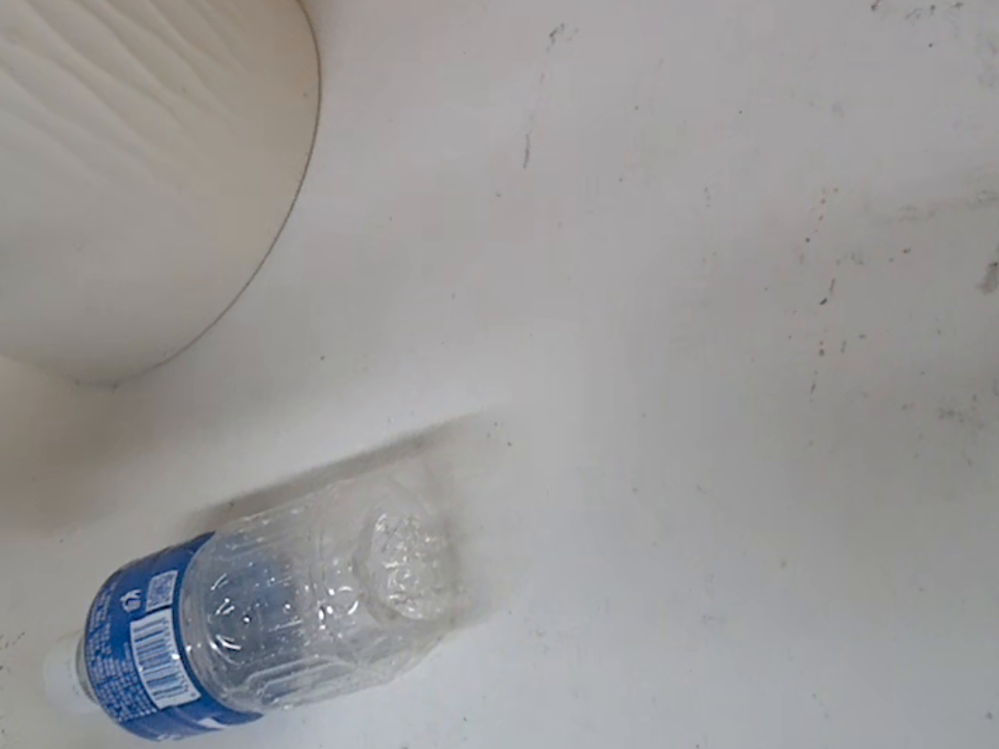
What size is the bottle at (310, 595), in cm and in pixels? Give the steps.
Physical size ≈ 16.2 cm
Opposite edges: (46, 682), (454, 549)
Apparent size = √((454 − 46)² + (682 − 549)²) = 429 px
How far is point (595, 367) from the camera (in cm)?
32.9
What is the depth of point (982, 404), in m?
0.27
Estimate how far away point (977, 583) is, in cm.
25.4
